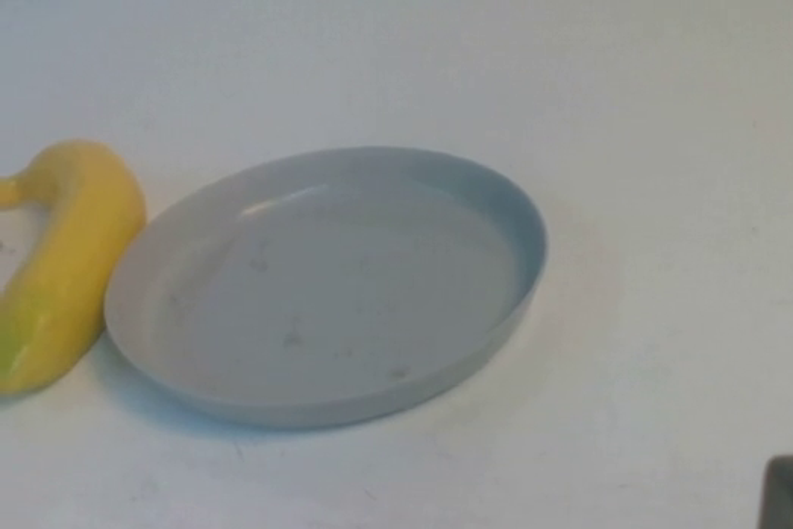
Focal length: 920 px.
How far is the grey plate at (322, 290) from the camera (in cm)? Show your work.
Physical span ≈ 18.9 cm
Opposite edges: (108, 329), (544, 247)
Apparent span = √((544 − 108)² + (329 − 247)²) = 444 px
Depth = focal length × physical span / apparent span = 920 × 18.9 / 444 = 39.2 cm
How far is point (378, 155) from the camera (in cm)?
47.9
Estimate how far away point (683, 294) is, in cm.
39.6
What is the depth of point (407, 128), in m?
0.544
